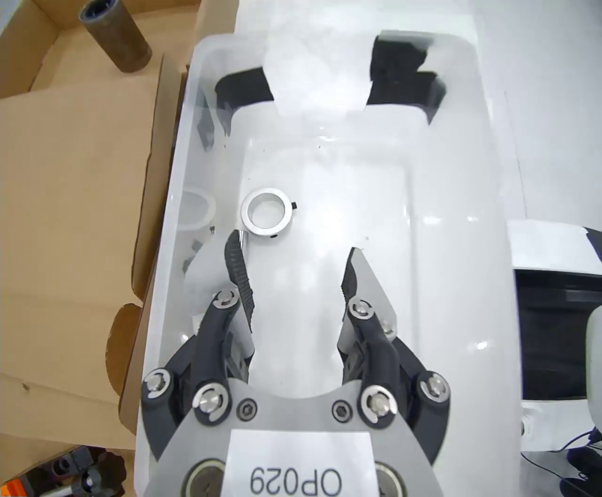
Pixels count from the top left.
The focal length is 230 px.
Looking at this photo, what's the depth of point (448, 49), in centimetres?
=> approximately 13.4 cm
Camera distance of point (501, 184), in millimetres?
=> approximately 223 mm
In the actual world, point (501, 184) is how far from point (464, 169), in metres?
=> approximately 0.043 m
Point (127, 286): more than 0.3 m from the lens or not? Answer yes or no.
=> no
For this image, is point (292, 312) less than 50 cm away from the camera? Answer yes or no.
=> yes
